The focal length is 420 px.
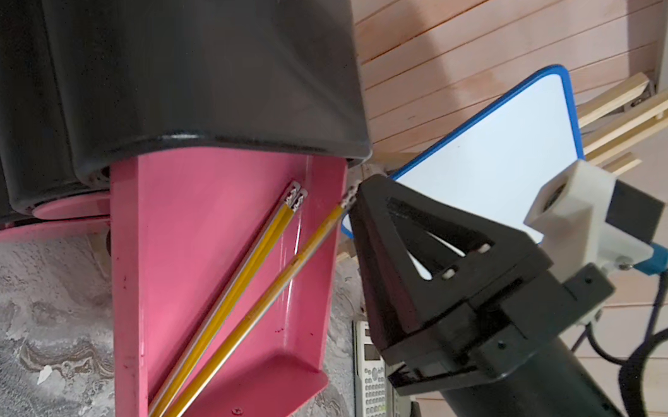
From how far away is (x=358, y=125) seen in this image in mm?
261

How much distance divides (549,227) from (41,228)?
271mm

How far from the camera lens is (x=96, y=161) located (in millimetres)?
145

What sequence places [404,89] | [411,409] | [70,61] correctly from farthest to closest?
[404,89] → [411,409] → [70,61]

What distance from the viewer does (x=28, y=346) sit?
0.222 meters

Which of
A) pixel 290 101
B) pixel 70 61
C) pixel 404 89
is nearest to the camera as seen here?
pixel 70 61

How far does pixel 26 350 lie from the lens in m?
0.221

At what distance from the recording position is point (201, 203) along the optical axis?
21.2 centimetres

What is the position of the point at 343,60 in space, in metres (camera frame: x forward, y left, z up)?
(0.255, -0.001, 0.074)

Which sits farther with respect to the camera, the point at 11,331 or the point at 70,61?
the point at 11,331

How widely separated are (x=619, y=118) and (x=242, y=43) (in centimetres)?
45.5

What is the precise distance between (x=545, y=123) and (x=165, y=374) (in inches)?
15.34

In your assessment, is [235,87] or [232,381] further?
[232,381]

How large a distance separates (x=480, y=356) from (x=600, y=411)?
0.057 metres

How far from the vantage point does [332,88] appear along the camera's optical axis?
0.237 metres

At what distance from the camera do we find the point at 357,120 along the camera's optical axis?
0.259 meters

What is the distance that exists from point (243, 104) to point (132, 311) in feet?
0.284

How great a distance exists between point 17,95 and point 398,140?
0.699 meters

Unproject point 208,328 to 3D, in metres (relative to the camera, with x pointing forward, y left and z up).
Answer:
(0.217, 0.068, -0.061)

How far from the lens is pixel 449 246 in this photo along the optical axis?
0.231 m

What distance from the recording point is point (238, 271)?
241 millimetres

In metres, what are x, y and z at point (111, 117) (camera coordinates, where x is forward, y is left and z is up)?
(0.142, 0.078, 0.031)

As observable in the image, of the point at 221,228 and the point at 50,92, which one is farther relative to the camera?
the point at 221,228
